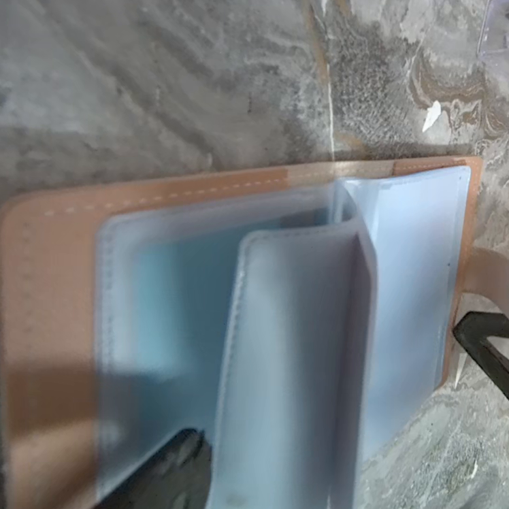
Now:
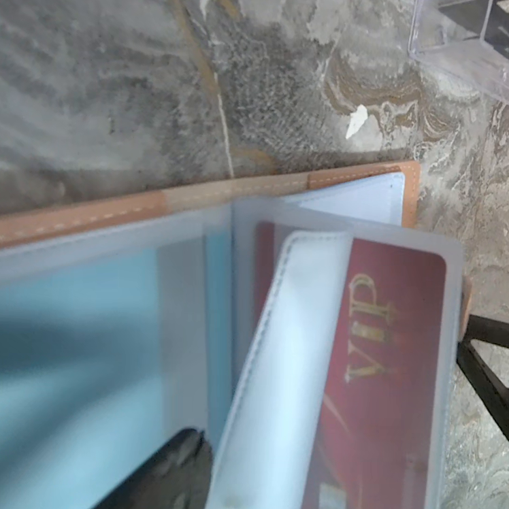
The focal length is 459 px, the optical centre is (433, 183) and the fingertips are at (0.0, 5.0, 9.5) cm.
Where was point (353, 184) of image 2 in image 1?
[429, 174]
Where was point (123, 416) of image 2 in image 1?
[249, 367]
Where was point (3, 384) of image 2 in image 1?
[168, 325]
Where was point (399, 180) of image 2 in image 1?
[465, 173]
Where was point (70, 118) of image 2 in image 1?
[221, 97]
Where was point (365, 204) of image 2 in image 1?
[438, 193]
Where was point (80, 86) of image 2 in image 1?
[230, 69]
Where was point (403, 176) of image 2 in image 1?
[469, 170]
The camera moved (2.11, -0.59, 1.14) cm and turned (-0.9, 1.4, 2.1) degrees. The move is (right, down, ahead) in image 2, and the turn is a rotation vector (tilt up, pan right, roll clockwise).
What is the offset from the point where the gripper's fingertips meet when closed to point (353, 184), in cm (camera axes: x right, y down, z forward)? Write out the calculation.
In image 1: (429, 174)
Lens distortion: small
Corrected for the turn = (429, 174) rotated by (0.9, -1.4, -2.1) degrees = (417, 167)
Shift in x = 417 − 353 = 64 px
Pixels from centre = 417 − 433 = -16 px
Depth = (focal length × move right − pixels from centre × move ahead) / shift = (459 × 2.11 − (-16) × 1.14) / 64 = (968.49 − (-18.24)) / 64 = 986.73 / 64 = 15.4 cm
Right of the camera = (x − centre x) × depth / focal length = (353 − 433) × 15.4 / 459 = -2.7 cm
Down from the camera = (y − centre y) × depth / focal length = (184 − 183) × 15.4 / 459 = 0.0 cm
From the fingertips = (right, down, depth) − fingertips = (-2.7, 0.0, 15.4) − (0.0, 5.0, 9.5) = (-2.7, -5.0, 5.9) cm
Between the fingers? no
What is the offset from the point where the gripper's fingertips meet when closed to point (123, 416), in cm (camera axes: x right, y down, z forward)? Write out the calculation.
In image 1: (249, 367)
Lens distortion: small
Corrected for the turn = (249, 367) rotated by (0.9, -1.4, -2.1) degrees = (244, 367)
Shift in x = 244 − 123 = 121 px
Pixels from centre = 244 − 433 = -189 px
Depth = (focal length × move right − pixels from centre × move ahead) / shift = (459 × 2.11 − (-189) × 1.14) / 121 = (968.49 − (-215.46)) / 121 = 1183.95 / 121 = 9.8 cm
Right of the camera ≈ -6.6 cm
Down from the camera ≈ 4.6 cm
From the fingertips = (right, down, depth) − fingertips = (-6.6, 4.6, 9.8) − (0.0, 5.0, 9.5) = (-6.6, -0.4, 0.3) cm
Between the fingers? no
